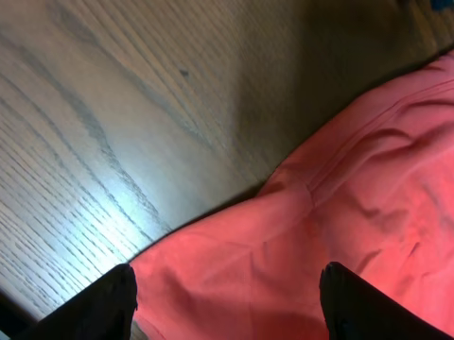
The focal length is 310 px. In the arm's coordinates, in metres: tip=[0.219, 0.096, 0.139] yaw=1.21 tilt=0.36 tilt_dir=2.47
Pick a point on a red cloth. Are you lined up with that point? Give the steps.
Red cloth: at (393, 198)
Going straight down, the gripper lands at: (206, 190)
Gap right in the image: about 0.157 m
Gap up in the image: about -0.007 m
Image right, in the arm's axes = (cos(yaw), sin(yaw)) = (cos(1.21), sin(1.21)) = (0.353, 0.936)
Image up, in the arm's axes = (-sin(yaw), cos(yaw)) = (-0.936, 0.353)
Move = gap right * image right + gap up * image up = 0.157 * (0.353, 0.936) + (-0.007) * (-0.936, 0.353) = (0.062, 0.144) m
Target = tip + move = (0.219, 0.096) + (0.062, 0.144) = (0.281, 0.240) m
Distance to move = sqrt(0.062^2 + 0.144^2) = 0.157 m
Lined up (within 0.02 m)? 0.157 >= 0.02, so no
